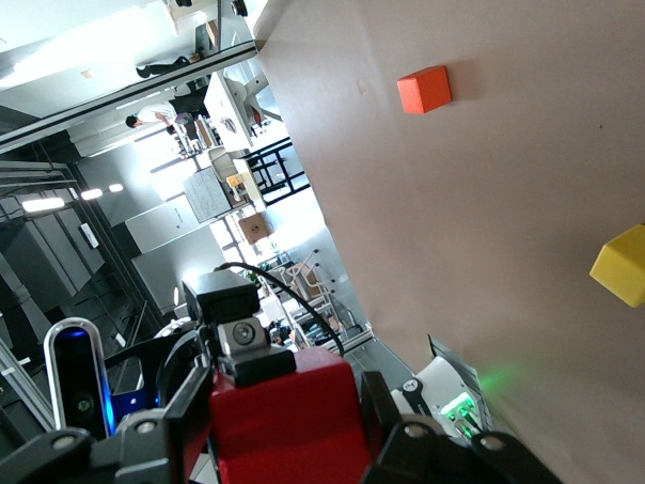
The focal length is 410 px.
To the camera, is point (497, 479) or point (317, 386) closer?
point (497, 479)

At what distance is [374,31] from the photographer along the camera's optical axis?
689 mm

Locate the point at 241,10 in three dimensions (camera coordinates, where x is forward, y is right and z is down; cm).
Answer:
(133.5, -26.4, -75.8)

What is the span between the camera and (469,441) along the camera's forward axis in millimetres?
107

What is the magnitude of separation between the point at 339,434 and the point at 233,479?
0.037 m

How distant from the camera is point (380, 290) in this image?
4.379 feet

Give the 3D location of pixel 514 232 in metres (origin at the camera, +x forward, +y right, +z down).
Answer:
(0.587, 0.272, -0.014)

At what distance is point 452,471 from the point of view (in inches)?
4.09

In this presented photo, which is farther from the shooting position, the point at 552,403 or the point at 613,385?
the point at 552,403

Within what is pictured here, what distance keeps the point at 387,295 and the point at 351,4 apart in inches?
32.86

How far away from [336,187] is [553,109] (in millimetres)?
860

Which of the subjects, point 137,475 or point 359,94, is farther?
point 359,94

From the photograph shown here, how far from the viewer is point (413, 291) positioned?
106.2 cm

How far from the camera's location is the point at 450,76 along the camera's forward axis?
565 mm

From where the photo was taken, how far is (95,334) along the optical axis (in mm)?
241

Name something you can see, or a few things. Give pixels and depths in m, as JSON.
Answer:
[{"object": "yellow cube", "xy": [625, 265], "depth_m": 0.382}, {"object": "red block", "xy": [284, 431], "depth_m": 0.138}]

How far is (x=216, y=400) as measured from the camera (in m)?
0.136

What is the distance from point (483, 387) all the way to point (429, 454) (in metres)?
0.922
